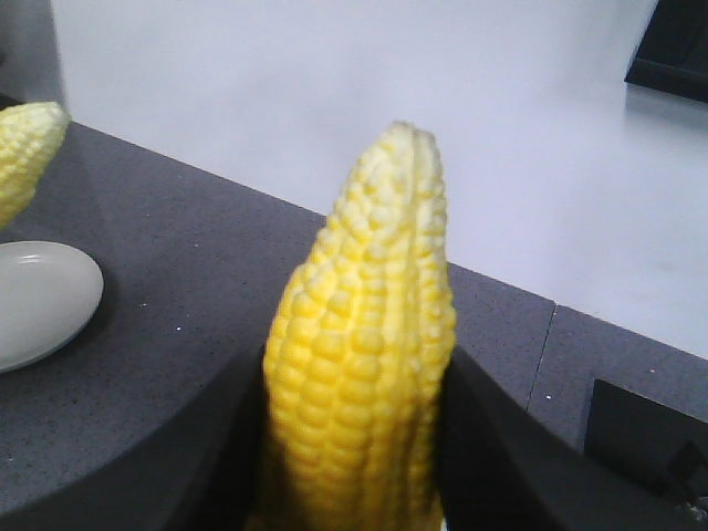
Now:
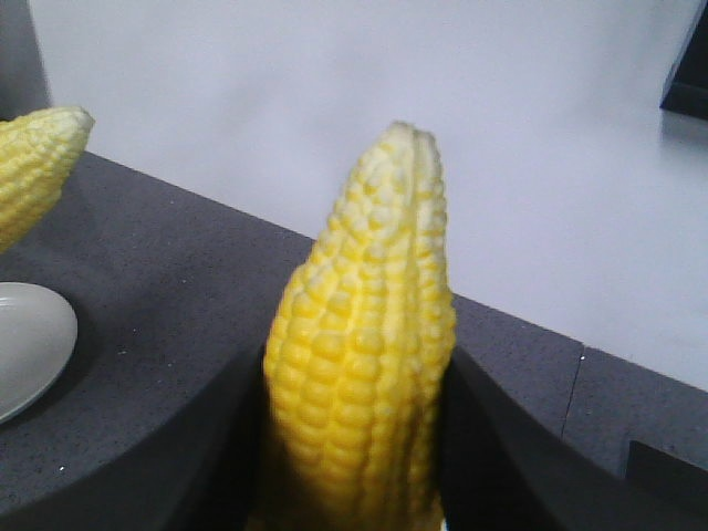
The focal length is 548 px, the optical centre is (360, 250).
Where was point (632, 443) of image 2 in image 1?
[596, 381]
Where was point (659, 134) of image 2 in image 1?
[624, 106]
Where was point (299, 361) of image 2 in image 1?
moved
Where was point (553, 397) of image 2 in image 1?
[529, 345]
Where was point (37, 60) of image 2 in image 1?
[51, 41]
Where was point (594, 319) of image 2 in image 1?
[565, 279]
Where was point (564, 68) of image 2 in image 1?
[543, 53]
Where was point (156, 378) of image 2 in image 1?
[176, 326]
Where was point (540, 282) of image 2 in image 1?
[518, 247]
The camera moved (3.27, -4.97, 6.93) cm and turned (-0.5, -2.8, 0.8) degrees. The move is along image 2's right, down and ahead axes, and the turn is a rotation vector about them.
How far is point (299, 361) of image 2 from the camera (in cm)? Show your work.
Match in image 1: it moved, so can't triangulate
Depth ≈ 9.5 cm
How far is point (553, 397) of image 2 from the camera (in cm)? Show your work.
Match in image 1: (529, 345)
Lens distortion: small
Corrected for the turn = (529, 345) rotated by (0.5, 2.8, -0.8) degrees = (560, 339)
Parallax in y = 339 - 397 = -58 px
Pixels from centre = 339 - 250 = 89 px
Depth = (focal length × move down - pixels from centre × move ahead) / parallax = (548 × (-4.97) - 89 × 6.93) / (-58) = (-2723.56 - 616.77) / (-58) = -3340.33 / (-58) = 57.6 cm
